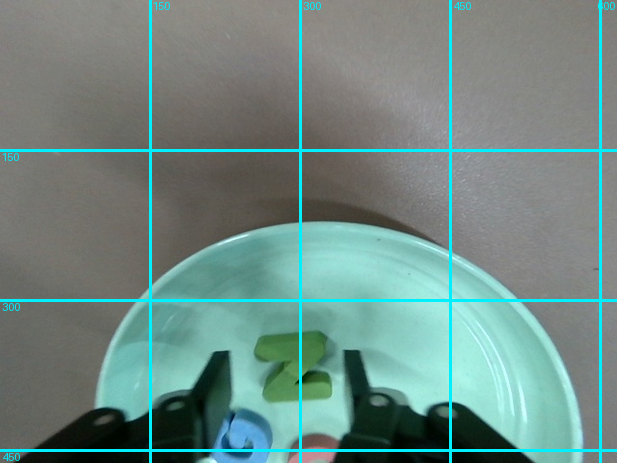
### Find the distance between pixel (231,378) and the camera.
17 centimeters

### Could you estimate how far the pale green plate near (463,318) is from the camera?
15 centimeters

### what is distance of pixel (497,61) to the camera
14 centimeters

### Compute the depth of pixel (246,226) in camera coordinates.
16 centimeters

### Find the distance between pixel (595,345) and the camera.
16 centimeters

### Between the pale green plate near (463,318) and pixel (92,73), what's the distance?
18 centimeters

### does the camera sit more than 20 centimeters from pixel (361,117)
no

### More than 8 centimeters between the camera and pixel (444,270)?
yes

